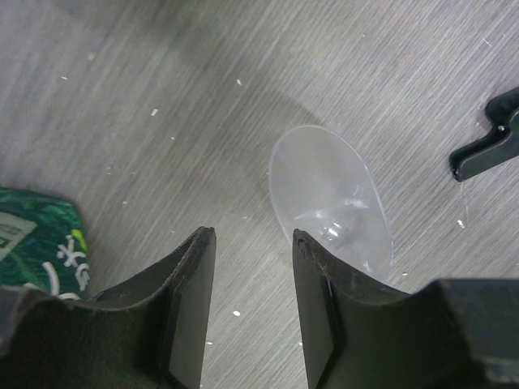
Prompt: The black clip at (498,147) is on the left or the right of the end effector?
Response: Right

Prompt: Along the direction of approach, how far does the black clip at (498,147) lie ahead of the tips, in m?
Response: 0.078 metres

